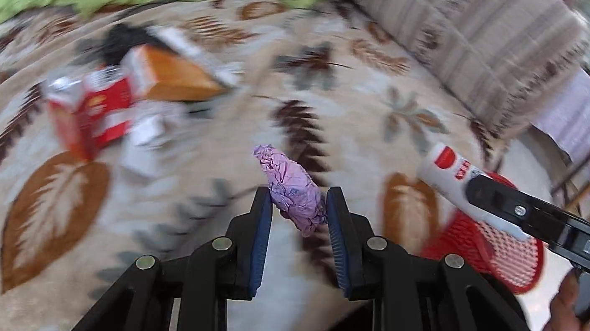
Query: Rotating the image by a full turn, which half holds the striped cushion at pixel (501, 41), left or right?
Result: right
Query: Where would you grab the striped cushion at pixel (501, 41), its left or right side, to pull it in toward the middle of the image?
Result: left
